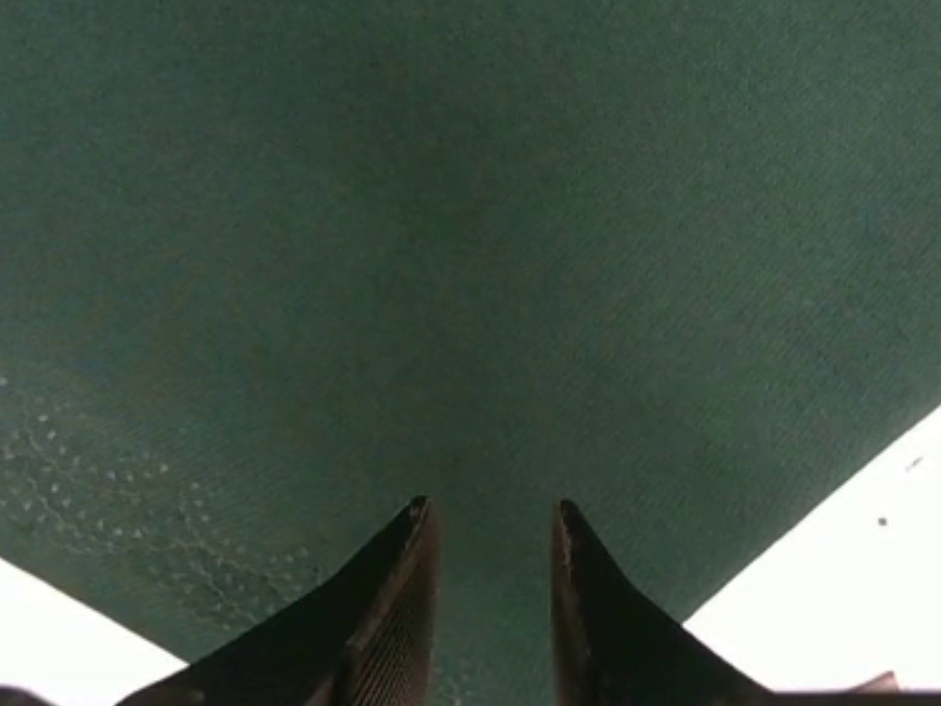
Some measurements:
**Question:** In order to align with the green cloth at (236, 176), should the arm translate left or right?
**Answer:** left

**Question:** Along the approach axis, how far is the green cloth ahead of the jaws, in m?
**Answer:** 0.052

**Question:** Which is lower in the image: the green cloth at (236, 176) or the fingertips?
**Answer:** the fingertips

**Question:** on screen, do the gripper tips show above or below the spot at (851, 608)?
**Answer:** above

